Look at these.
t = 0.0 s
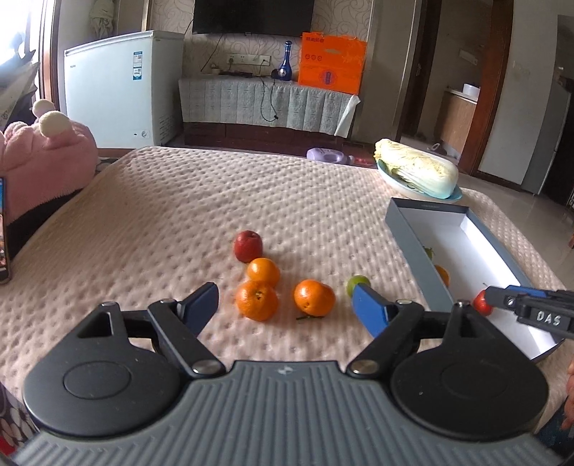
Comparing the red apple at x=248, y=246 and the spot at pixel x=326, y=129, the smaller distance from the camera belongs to the red apple at x=248, y=246.
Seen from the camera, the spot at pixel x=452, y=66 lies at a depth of two hundred fifty-eight centimetres.
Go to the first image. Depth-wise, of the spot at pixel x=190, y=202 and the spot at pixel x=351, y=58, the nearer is the spot at pixel x=190, y=202.
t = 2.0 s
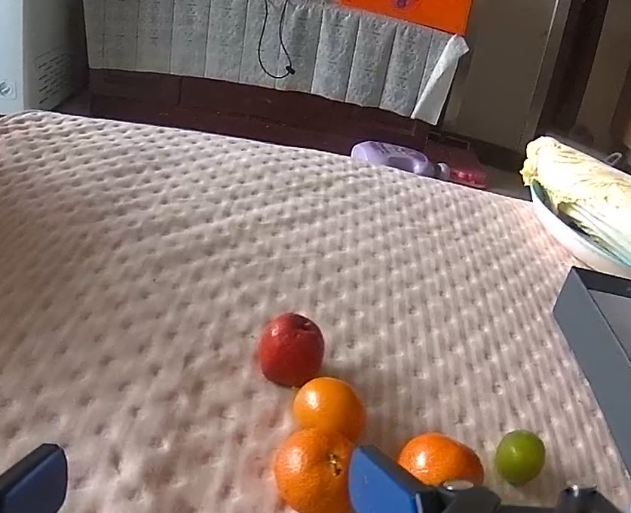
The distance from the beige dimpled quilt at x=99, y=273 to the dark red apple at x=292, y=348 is fourteen centimetres.
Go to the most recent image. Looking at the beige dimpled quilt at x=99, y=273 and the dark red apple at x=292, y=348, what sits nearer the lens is the dark red apple.
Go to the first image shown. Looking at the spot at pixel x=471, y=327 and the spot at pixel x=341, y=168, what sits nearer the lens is the spot at pixel x=471, y=327.
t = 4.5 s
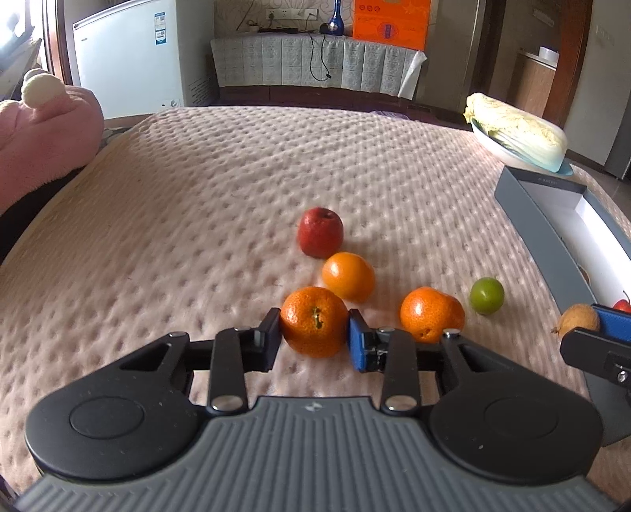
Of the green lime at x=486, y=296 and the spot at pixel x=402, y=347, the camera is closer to the spot at pixel x=402, y=347.
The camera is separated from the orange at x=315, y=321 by thirteen centimetres.
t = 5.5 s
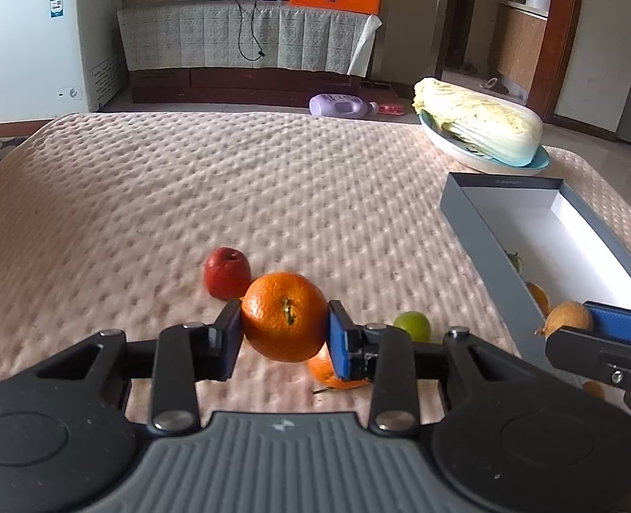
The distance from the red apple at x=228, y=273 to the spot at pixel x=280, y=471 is twenty centimetres.
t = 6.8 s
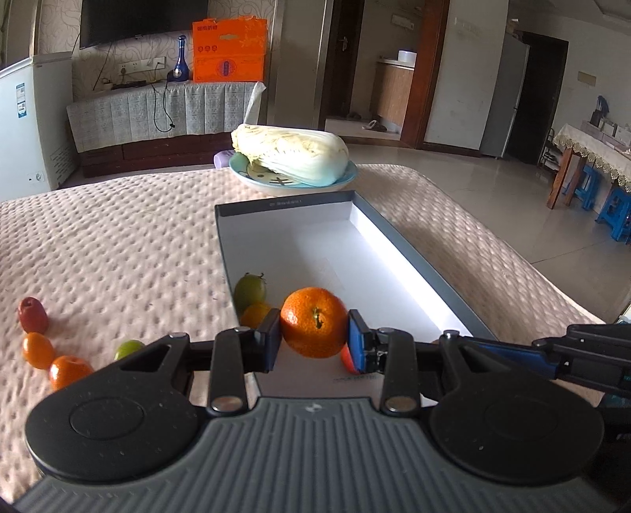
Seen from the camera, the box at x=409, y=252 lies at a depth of twenty-eight centimetres.
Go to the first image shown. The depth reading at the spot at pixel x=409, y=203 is thirty-nine centimetres.
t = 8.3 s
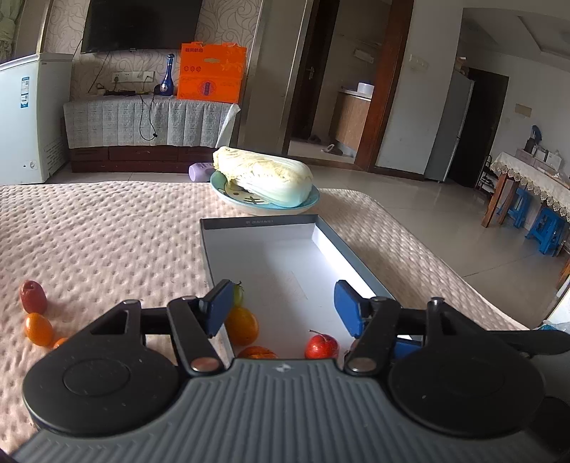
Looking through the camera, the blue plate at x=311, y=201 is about forty-seven centimetres away.
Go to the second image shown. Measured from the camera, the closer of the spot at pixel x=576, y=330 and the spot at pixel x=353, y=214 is the spot at pixel x=576, y=330.
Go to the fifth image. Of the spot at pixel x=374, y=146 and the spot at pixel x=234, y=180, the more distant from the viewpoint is the spot at pixel x=374, y=146.
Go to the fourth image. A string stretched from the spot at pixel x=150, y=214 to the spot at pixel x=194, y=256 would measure seven centimetres.
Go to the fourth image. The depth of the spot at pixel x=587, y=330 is twelve centimetres.
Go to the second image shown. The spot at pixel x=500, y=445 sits twenty-six centimetres from the camera.
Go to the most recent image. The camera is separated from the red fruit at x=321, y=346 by twenty-one centimetres.
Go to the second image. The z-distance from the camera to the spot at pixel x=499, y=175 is two hundred eighteen centimetres.
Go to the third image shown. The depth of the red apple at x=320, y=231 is twenty centimetres.
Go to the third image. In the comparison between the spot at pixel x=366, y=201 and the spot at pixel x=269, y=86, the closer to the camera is the spot at pixel x=366, y=201.
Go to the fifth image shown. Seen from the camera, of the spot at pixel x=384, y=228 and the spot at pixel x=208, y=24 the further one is the spot at pixel x=208, y=24.
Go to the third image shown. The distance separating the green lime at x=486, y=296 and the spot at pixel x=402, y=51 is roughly one hundred sixty-one centimetres.
